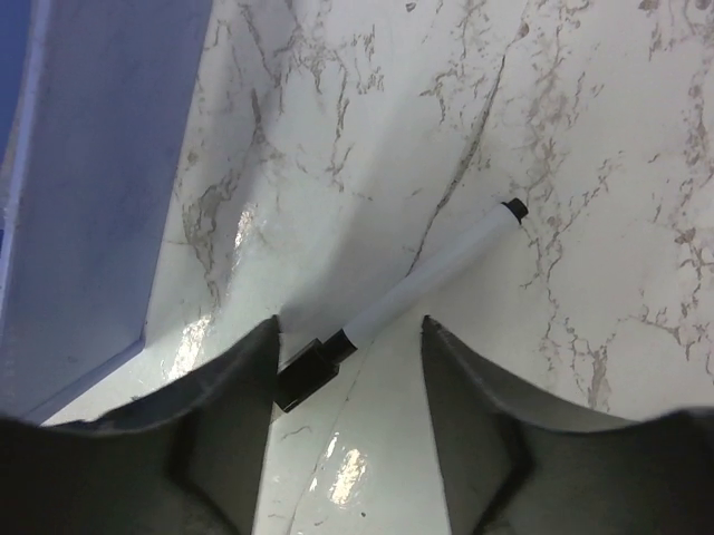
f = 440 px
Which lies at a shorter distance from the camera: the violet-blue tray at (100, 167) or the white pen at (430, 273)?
violet-blue tray
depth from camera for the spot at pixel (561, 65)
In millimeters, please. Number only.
138
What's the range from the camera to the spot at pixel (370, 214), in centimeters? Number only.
14.8
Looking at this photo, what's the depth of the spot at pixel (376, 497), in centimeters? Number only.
16.3
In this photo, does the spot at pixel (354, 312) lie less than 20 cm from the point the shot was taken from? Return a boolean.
true
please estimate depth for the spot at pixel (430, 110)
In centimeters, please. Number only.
14.2
